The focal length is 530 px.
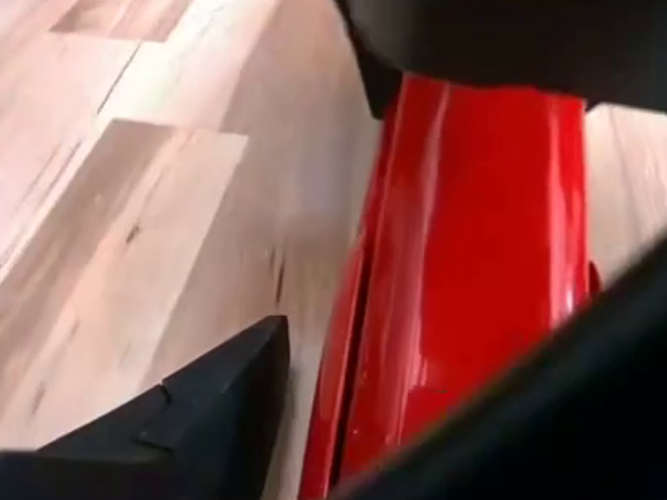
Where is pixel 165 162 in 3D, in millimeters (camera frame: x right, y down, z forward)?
(-48, -25, 154)

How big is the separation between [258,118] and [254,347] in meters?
0.09

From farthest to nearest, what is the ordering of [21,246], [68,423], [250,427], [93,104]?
[93,104] > [21,246] > [68,423] > [250,427]

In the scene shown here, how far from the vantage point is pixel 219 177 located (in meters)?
0.15

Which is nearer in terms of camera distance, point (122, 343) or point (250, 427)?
point (250, 427)

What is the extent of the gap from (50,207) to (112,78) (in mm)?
55

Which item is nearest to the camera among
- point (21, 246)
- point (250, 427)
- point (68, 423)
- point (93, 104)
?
point (250, 427)

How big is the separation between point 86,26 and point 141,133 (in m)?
0.07

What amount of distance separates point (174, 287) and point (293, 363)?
0.04m

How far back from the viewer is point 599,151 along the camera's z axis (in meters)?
0.15

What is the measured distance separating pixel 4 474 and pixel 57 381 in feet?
0.29

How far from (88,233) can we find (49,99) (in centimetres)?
6.0

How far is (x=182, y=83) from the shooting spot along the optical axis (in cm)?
17.4

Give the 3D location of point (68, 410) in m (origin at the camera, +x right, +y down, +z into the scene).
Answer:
(-0.055, 0.033, 0.113)

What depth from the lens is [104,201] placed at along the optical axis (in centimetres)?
14.6

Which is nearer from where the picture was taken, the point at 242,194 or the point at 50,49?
the point at 242,194

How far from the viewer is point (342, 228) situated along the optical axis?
0.14 metres

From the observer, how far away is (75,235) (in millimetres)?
140

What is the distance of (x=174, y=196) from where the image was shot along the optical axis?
0.479 feet

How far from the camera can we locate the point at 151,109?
0.550 feet

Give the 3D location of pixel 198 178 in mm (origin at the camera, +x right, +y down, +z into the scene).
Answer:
(-37, -20, 150)

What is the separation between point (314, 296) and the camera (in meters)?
0.12

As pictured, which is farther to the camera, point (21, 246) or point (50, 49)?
point (50, 49)
